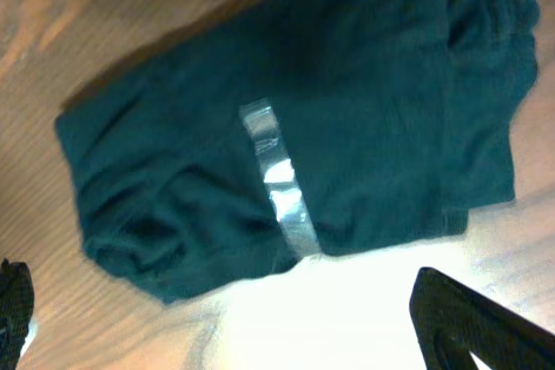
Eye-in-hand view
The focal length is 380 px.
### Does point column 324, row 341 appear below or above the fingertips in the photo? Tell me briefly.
Point column 324, row 341 appears below the fingertips in the photo.

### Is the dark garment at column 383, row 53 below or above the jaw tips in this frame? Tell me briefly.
The dark garment at column 383, row 53 appears above the jaw tips in the frame.

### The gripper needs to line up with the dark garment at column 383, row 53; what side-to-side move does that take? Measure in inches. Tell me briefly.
For the dark garment at column 383, row 53: 2.4 inches right.

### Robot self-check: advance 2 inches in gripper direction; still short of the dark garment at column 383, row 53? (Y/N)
Y

